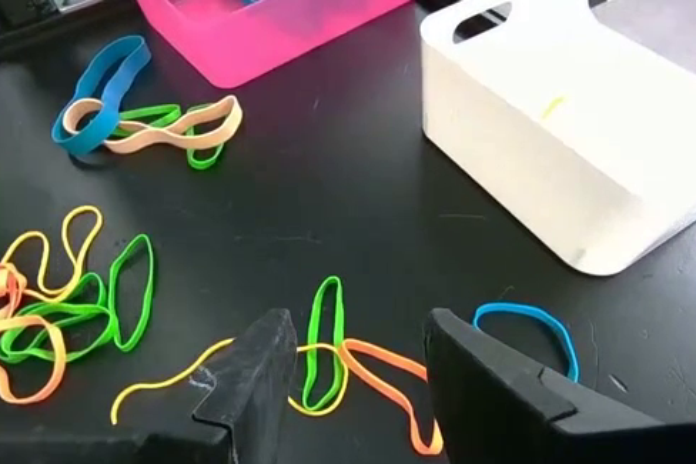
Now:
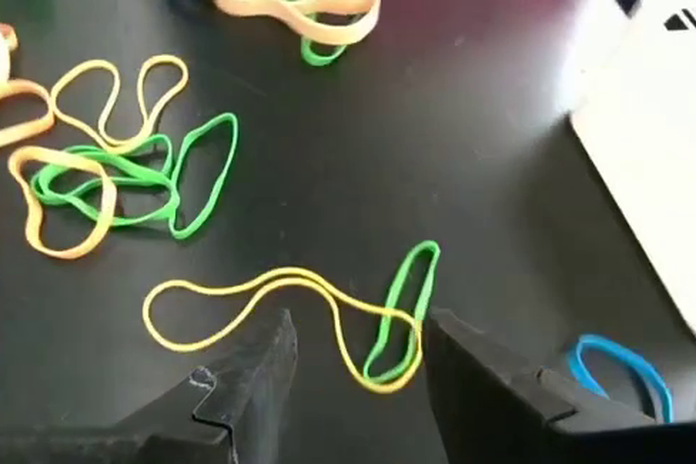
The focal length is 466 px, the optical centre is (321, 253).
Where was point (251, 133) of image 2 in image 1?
[164, 243]
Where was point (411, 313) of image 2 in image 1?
[331, 342]
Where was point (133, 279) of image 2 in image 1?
[97, 397]
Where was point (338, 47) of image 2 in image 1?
[217, 147]
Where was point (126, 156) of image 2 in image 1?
[66, 300]
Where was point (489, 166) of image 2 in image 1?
[368, 195]
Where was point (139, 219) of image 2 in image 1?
[88, 347]
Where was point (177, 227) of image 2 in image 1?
[123, 342]
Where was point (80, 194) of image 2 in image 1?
[38, 345]
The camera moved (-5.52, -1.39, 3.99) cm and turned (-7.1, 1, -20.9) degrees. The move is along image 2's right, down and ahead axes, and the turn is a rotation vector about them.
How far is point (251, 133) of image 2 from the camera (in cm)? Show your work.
In image 1: (164, 243)
Lens distortion: small
Corrected for the turn = (164, 243) rotated by (7.1, -1, 20.9) degrees = (177, 127)
Shift in x = 177 - 251 = -74 px
Pixels from centre = 177 - 321 = -144 px
Depth = (focal length * move right - pixels from centre * move ahead) / shift = (466 * (-5.52) - (-144) * 3.99) / (-74) = (-2572.32 - (-574.56)) / (-74) = -1997.76 / (-74) = 27.0 cm
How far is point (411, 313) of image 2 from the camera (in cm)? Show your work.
In image 1: (331, 342)
Lens distortion: small
Corrected for the turn = (331, 342) rotated by (7.1, -1, 20.9) degrees = (301, 281)
Shift in x = 301 - 411 = -110 px
Pixels from centre = 301 - 321 = -20 px
Depth = (focal length * move right - pixels from centre * move ahead) / shift = (466 * (-5.52) - (-20) * 3.99) / (-110) = (-2572.32 - (-79.8)) / (-110) = -2492.52 / (-110) = 22.7 cm
